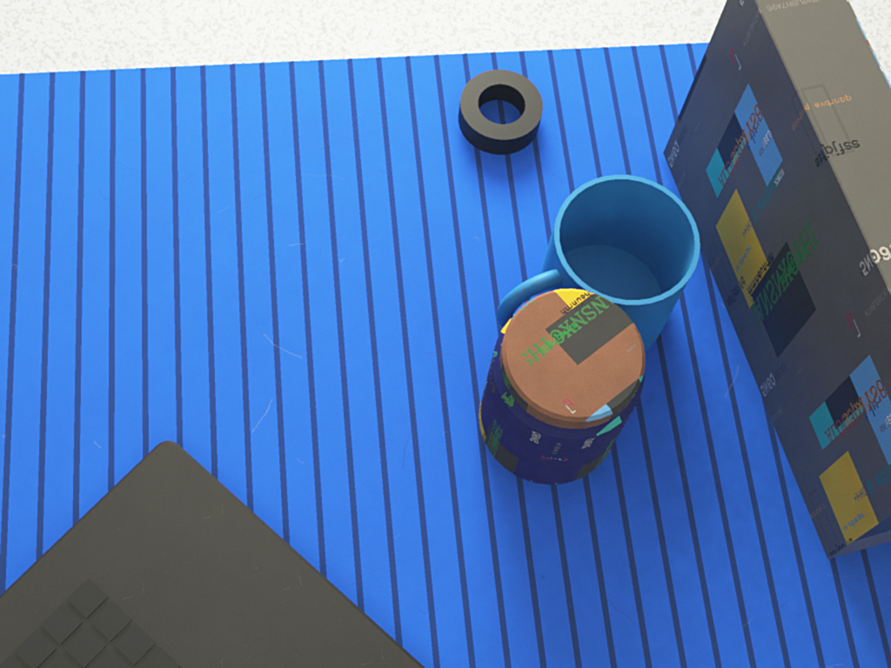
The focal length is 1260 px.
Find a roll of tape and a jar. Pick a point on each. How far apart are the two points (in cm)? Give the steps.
Roll of tape: pixel (505, 91), depth ≈ 85.8 cm
Jar: pixel (561, 385), depth ≈ 66.7 cm
Gap across the image ≈ 19.4 cm
Depth gap = 85.8 - 66.7 = 19.1 cm
Distance = √(gap across the image² + depth gap²) = √(19.4² + 19.1²) = 27.2 cm
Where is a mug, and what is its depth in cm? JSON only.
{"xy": [619, 250], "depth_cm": 82.2}
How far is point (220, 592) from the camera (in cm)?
70.9
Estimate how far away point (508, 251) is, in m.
0.821
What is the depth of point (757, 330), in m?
0.774
